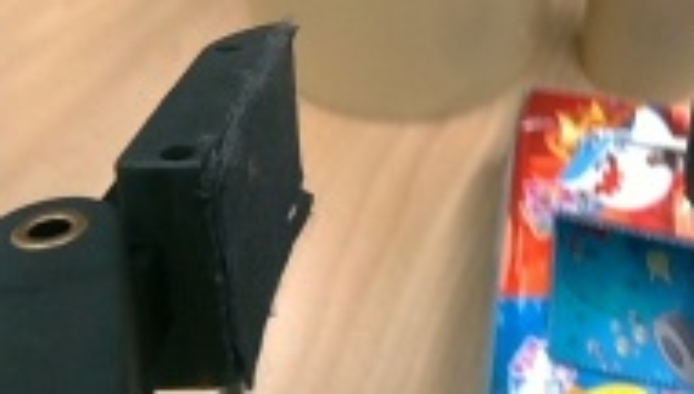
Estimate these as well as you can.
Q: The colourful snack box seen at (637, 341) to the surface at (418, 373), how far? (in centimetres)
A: Measured in 3D, the distance from the colourful snack box seen at (637, 341) to the surface at (418, 373) is 7.5 cm.
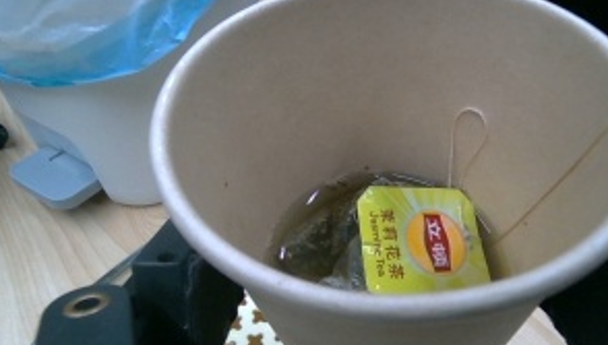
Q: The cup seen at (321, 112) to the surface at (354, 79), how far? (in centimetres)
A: Measured in 3D, the distance from the cup seen at (321, 112) to the surface at (354, 79) is 1.2 cm.
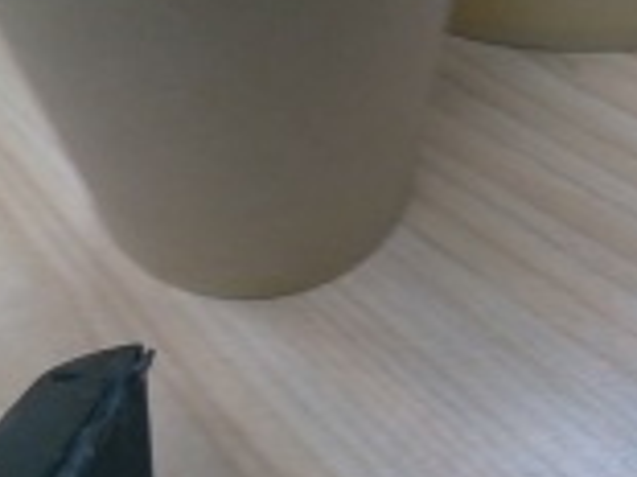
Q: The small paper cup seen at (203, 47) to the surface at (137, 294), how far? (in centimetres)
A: Measured in 3D, the distance from the small paper cup seen at (203, 47) to the surface at (137, 294) is 5.4 cm.
